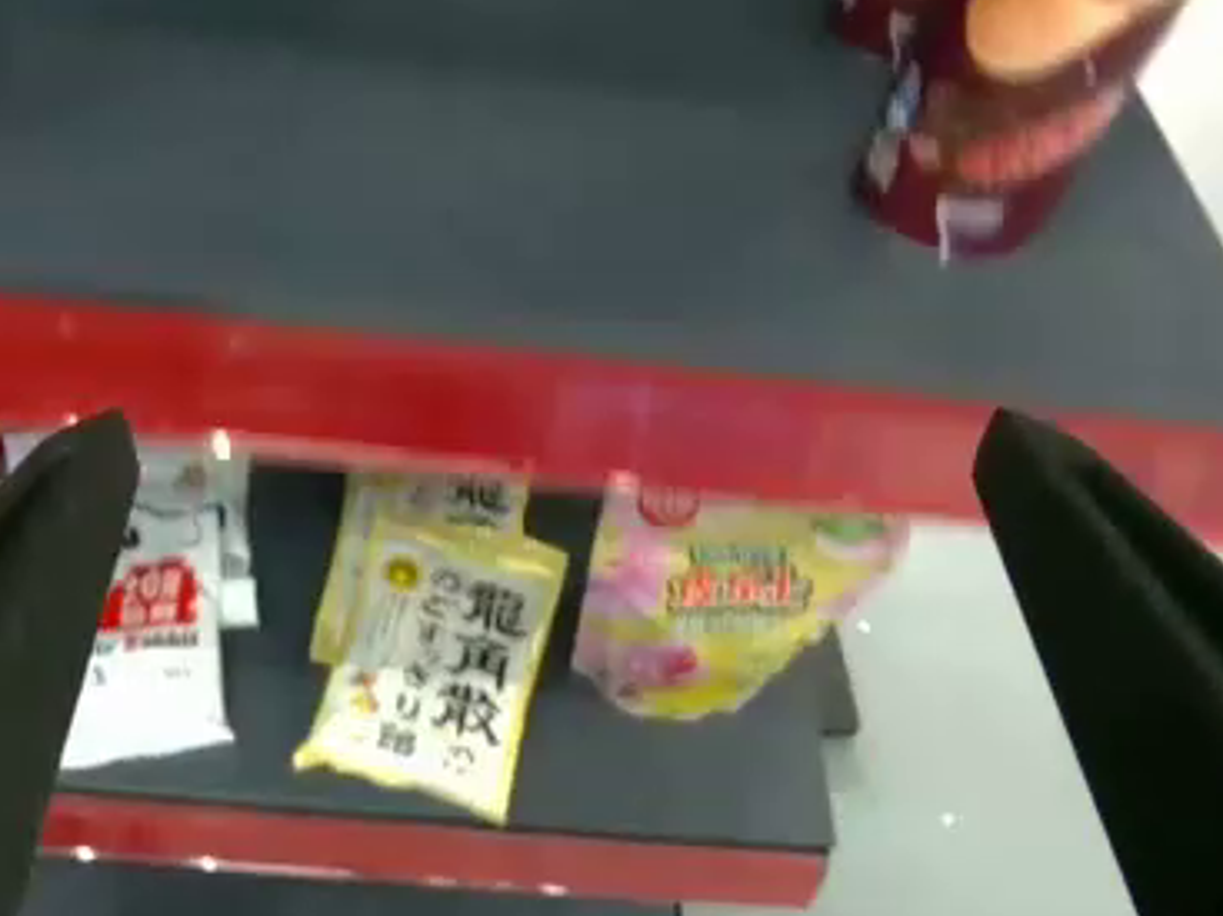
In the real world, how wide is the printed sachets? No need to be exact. ~12 cm.
